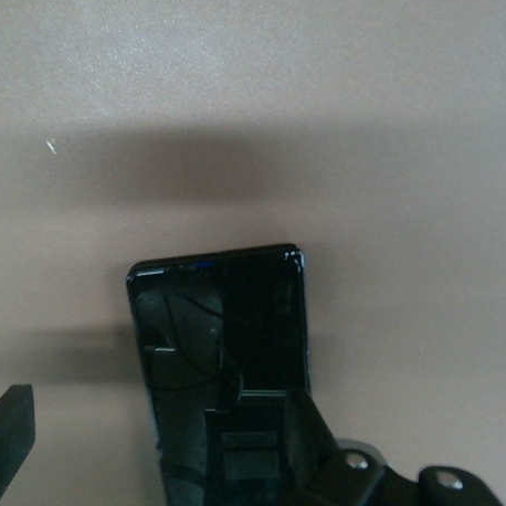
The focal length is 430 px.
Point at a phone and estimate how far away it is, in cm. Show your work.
Position in the image: (219, 317)
Opposite edges: (149, 390), (309, 370)
Size in pixels = √((309 − 149)² + (390 − 370)²) = 161 px
Real size ≈ 6.8 cm
Distance = focal length × real size / size in pixels = 430 × 6.8 / 161 = 18.2 cm
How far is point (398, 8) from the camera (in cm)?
14.8
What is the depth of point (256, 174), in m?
0.165
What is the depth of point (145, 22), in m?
0.150
